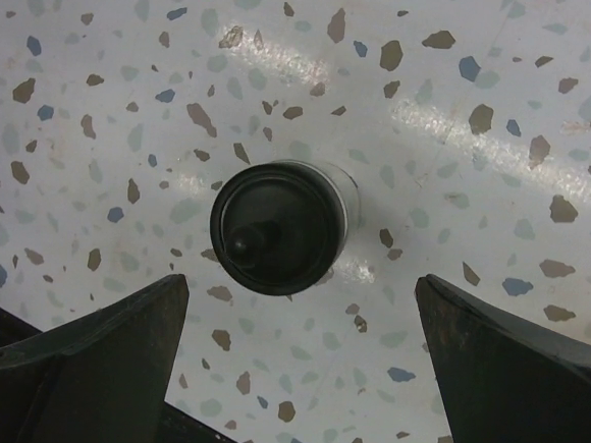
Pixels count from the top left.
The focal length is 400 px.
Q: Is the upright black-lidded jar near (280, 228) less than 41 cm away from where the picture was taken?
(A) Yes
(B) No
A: (A)
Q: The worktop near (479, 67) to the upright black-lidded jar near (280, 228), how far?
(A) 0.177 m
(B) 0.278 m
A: (A)
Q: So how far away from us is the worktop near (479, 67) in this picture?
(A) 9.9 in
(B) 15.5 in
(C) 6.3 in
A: (A)
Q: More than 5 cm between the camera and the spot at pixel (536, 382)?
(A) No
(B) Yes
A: (B)
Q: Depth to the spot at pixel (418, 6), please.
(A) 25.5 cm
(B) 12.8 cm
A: (A)
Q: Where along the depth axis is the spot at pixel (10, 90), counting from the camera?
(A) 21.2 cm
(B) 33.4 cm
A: (B)
